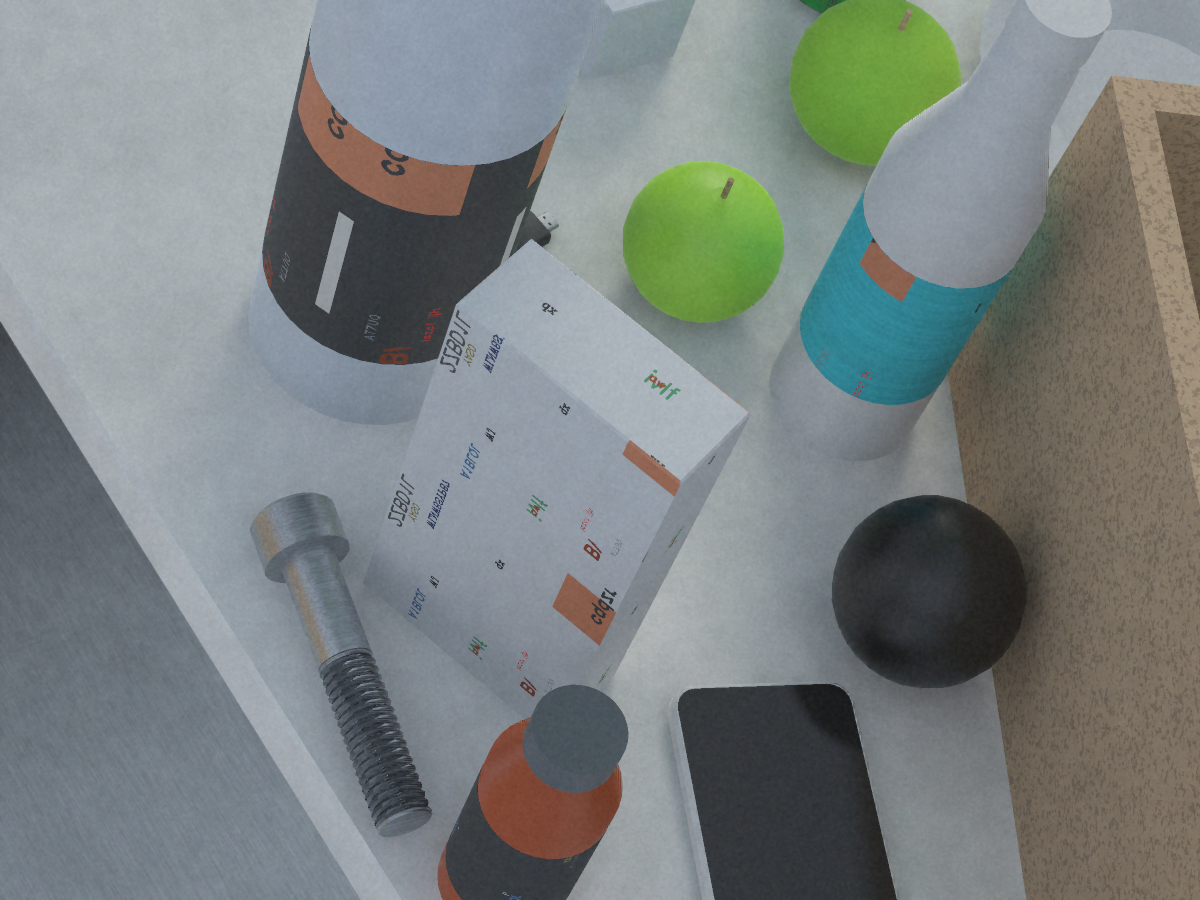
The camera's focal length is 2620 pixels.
**Question:** i need the depth for the ball seen at (929, 591)
Reply in plain English.
**Answer:** The ball seen at (929, 591) sits about 911 millimetres away.

**Question:** Quick one: depth of the bottle seen at (539, 802)? Reply in plain English.
**Answer:** The depth is 798 millimetres.

**Question:** Quick sanity check: the box seen at (547, 482) more than 480 millimetres out from the camera? (yes/no)
**Answer:** yes

**Question:** Compared with the point at (855, 124), is the point at (443, 412) farther from the camera? (yes/no)
**Answer:** no

**Question:** distance the bottle seen at (539, 802) and the ball seen at (929, 591)
Reply in plain English.
**Answer:** Approximately 184 millimetres.

